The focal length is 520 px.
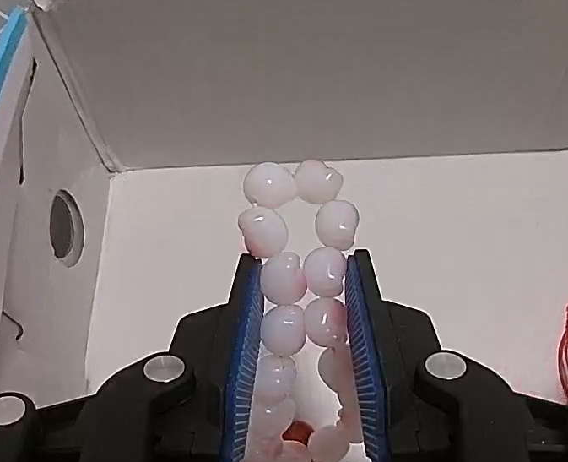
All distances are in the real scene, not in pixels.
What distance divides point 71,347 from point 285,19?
166 millimetres

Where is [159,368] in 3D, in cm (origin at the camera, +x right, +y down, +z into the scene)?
(-2.0, 2.3, 8.1)

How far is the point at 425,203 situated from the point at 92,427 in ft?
0.73

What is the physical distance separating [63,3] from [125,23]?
0.087 feet

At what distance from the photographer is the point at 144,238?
25.7 centimetres

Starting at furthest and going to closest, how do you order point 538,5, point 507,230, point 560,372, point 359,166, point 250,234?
point 359,166 > point 507,230 > point 560,372 > point 538,5 > point 250,234

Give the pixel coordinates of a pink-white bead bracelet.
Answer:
(300,235)

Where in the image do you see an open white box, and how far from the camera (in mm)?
(339, 66), 214 mm

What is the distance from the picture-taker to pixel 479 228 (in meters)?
0.25

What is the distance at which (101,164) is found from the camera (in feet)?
0.86

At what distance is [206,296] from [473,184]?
0.492ft

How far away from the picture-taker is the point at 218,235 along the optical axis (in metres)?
0.26

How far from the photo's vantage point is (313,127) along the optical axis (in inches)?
9.82

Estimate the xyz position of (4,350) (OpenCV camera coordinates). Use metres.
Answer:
(-0.095, 0.044, 0.157)

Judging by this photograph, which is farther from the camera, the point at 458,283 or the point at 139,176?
the point at 139,176

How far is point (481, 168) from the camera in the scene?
0.27 metres

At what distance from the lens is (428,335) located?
0.300ft

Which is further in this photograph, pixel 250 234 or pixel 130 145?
pixel 130 145

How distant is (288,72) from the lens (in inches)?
8.51
